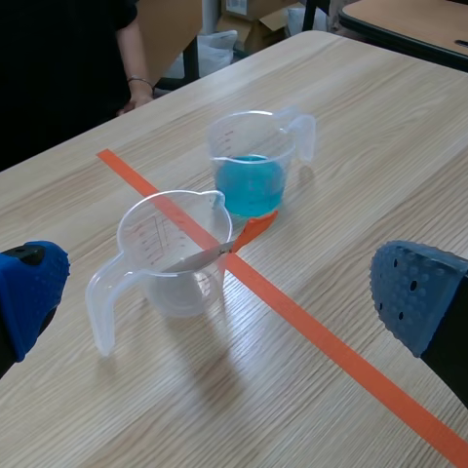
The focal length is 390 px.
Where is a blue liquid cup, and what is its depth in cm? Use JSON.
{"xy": [254, 143], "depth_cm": 44.2}
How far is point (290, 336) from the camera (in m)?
0.33
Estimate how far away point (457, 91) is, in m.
0.58
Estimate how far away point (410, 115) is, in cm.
54.3
